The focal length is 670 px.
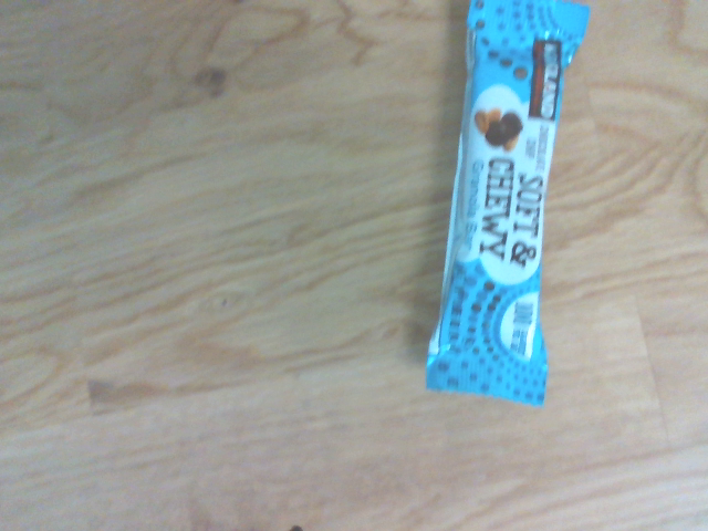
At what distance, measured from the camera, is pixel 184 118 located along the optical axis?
25.8 cm

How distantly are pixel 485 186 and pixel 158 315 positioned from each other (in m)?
0.128

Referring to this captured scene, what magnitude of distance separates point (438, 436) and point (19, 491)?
155mm

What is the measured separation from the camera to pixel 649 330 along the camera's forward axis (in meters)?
0.241

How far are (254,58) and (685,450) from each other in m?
0.212

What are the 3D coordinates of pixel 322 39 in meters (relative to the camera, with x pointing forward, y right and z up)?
(0.257, -0.013, 0.084)

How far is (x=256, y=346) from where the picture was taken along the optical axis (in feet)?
0.815

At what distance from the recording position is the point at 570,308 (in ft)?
0.796

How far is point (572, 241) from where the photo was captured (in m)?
0.244

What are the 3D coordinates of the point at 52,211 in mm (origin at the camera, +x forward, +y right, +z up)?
(257, -115, 18)

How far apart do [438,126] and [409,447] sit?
0.119 m

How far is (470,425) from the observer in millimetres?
242

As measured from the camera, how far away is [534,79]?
0.769 ft

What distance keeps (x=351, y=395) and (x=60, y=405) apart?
4.25 inches

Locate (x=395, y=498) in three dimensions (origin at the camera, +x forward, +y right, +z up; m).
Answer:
(0.242, 0.014, -0.086)

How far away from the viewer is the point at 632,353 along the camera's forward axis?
9.47 inches

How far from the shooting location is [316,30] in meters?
0.258

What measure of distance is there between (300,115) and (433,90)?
5.1cm
